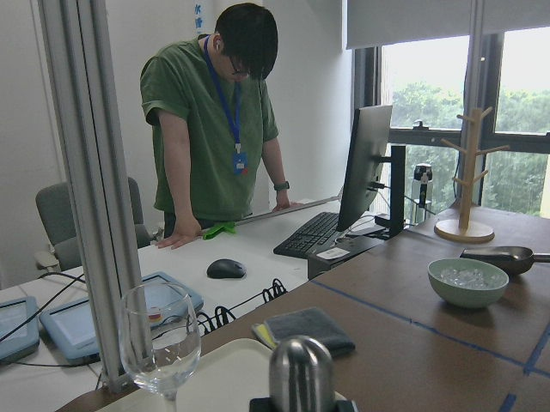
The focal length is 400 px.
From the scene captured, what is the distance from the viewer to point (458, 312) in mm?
770

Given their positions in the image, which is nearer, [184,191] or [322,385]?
[322,385]

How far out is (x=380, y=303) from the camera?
811 mm

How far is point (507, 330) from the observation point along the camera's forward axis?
2.313 ft

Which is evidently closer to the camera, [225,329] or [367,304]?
[225,329]

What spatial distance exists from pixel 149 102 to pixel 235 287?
665 mm

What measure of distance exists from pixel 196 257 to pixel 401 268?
597 millimetres

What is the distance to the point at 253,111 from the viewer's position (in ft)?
4.856

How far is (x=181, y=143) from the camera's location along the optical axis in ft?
4.280

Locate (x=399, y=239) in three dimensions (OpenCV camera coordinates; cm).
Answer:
(37.0, 9.5, 119.8)

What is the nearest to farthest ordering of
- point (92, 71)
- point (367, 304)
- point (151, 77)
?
point (92, 71) → point (367, 304) → point (151, 77)

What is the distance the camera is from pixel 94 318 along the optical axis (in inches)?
19.97

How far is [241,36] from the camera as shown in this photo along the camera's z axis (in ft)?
3.889

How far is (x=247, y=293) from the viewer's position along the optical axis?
3.266ft

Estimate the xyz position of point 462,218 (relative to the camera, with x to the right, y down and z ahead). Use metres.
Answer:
(0.546, 0.030, 1.166)

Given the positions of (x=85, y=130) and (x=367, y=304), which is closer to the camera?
(x=85, y=130)

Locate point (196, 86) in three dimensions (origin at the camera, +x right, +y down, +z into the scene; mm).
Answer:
(-260, -403, 1318)

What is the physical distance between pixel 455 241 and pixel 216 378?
0.853 m

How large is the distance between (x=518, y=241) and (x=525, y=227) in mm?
166

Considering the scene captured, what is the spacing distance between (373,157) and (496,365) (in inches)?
30.33

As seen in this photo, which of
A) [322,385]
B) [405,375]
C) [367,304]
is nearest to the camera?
[322,385]

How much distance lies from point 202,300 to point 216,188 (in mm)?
589

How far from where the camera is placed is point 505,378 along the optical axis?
57.8 cm
